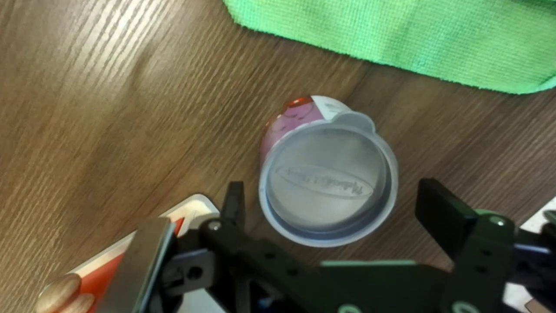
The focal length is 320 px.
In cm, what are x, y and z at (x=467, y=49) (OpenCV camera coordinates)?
(10.4, -6.0, 17.5)

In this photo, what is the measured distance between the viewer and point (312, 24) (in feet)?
0.566

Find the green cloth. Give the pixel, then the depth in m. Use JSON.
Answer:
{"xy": [399, 38], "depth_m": 0.176}

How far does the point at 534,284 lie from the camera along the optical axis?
0.114 metres

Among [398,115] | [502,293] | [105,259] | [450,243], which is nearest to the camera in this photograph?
[502,293]

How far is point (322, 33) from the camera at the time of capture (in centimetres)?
17.3

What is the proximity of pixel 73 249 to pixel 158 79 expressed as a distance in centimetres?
14.6

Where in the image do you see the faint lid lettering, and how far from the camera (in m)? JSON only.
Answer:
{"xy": [326, 181], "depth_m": 0.161}

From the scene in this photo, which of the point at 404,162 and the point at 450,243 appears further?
the point at 404,162

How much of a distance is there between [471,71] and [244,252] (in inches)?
6.53

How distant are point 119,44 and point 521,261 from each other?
21.2cm

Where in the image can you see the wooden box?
(104,271)

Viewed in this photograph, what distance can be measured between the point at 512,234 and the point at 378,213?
0.200ft

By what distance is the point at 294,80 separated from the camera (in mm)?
188

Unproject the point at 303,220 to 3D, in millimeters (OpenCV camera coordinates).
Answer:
(14, 33, 168)

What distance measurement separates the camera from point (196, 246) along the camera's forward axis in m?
0.111

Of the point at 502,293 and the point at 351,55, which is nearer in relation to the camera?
the point at 502,293

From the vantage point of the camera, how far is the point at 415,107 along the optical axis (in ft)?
0.641

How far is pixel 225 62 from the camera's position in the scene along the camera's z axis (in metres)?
0.184

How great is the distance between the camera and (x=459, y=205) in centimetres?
13.0
